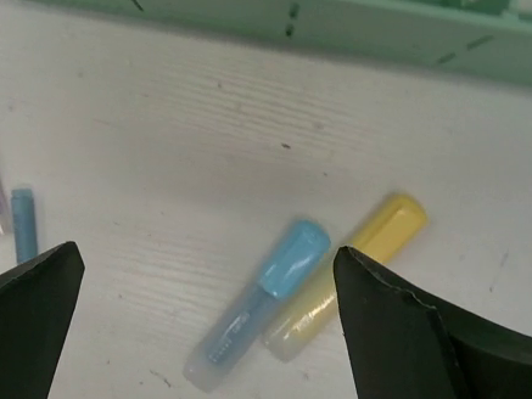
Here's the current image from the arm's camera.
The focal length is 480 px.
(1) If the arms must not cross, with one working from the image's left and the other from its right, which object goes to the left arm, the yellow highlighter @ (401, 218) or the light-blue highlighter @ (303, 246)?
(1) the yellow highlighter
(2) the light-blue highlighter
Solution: (2)
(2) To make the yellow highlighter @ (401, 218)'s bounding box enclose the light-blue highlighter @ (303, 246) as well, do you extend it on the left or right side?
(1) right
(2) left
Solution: (2)
